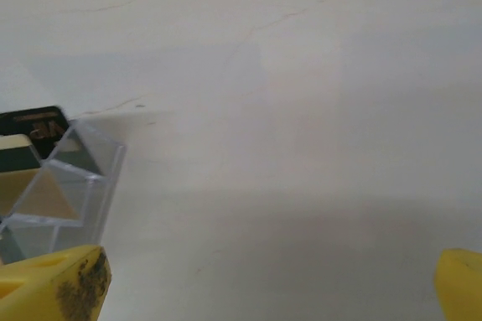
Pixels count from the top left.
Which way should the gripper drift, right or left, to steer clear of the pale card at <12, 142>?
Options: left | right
right
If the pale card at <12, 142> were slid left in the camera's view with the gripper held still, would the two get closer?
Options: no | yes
no
